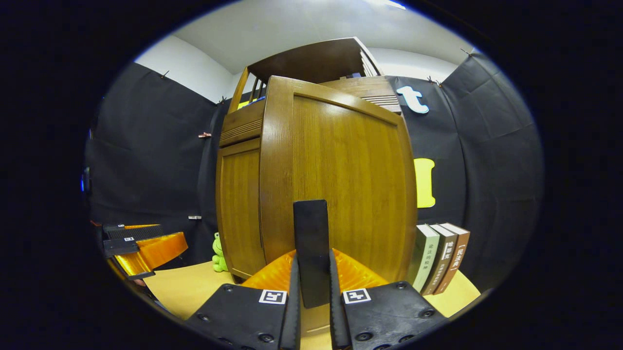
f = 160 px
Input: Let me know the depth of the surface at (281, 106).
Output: approx. 6 inches
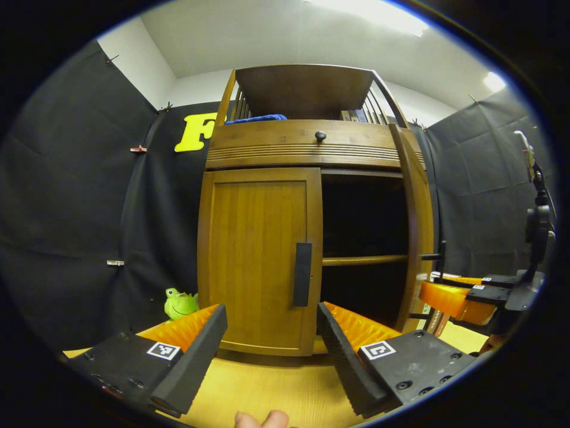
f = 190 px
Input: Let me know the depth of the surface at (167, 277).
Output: approx. 32 inches
